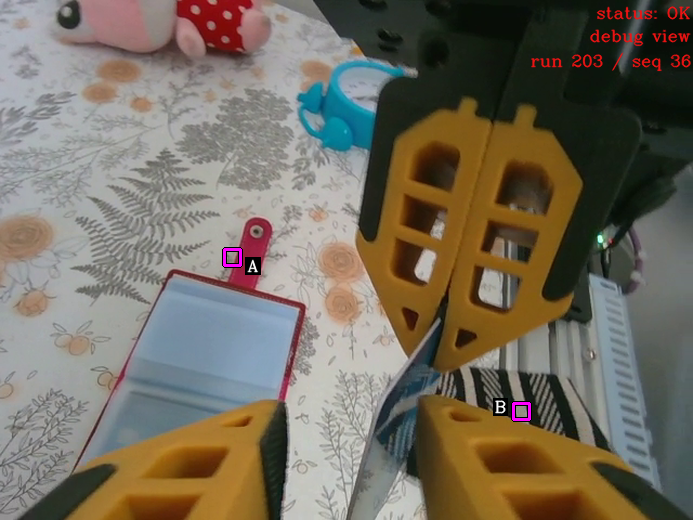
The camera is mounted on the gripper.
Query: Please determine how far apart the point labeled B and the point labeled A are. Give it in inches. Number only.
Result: 9.7
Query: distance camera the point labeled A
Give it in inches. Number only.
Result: 13.3
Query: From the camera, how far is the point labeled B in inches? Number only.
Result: 12.2
